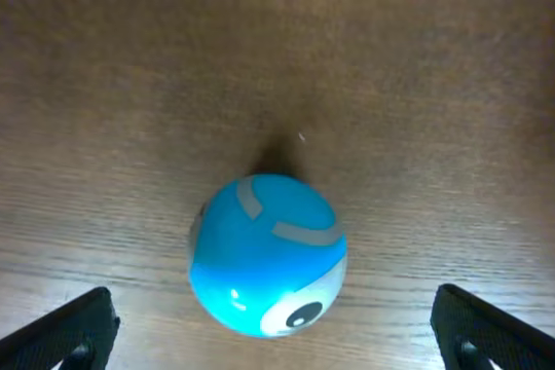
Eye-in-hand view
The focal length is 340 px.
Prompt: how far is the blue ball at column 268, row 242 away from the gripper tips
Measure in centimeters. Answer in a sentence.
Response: From the fingertips, the distance to the blue ball at column 268, row 242 comes to 1.9 cm.

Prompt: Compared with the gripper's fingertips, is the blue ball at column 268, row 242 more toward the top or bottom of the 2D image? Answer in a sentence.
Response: The blue ball at column 268, row 242 is nearer the top of the 2D image than the gripper's fingertips.

